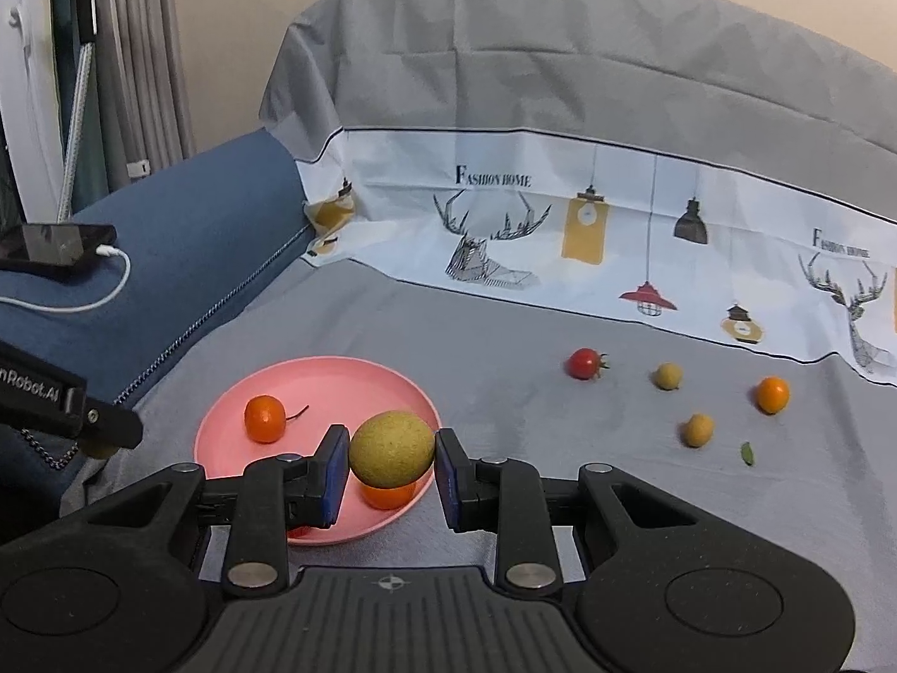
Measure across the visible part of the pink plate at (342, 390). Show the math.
Real size ~ 19.2 cm
Opposite edges: (197, 432), (414, 383)
Size in pixels = sqrt((414 - 197)**2 + (432 - 383)**2) = 222 px
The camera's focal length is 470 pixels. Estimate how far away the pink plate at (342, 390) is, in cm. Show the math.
Depth = focal length * real size / size in pixels = 470 * 19.2 / 222 = 40.6 cm
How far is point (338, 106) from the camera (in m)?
0.681
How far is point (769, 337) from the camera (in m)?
0.470
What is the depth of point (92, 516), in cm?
6.7
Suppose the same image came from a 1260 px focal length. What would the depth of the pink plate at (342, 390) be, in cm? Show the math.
Depth = focal length * real size / size in pixels = 1260 * 19.2 / 222 = 109.0 cm
